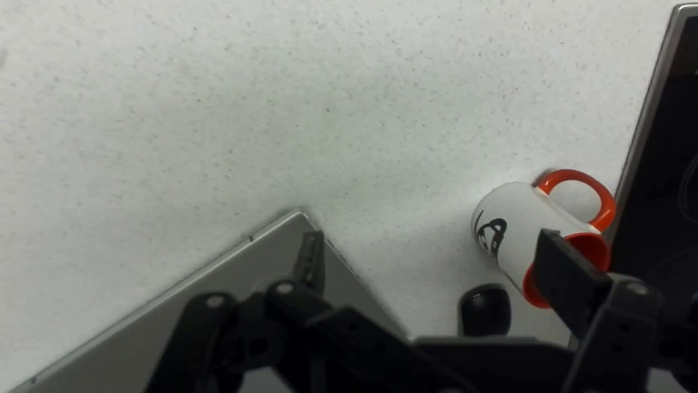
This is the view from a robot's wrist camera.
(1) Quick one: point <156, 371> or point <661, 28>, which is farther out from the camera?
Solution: point <661, 28>
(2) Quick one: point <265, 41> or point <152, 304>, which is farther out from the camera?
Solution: point <152, 304>
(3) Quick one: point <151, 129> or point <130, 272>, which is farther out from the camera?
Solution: point <130, 272>
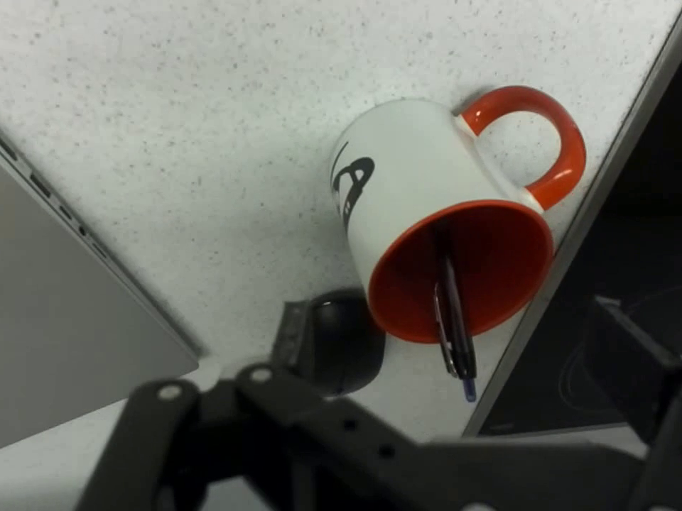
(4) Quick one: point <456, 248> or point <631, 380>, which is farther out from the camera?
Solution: point <456, 248>
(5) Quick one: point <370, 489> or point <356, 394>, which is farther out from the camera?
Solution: point <356, 394>
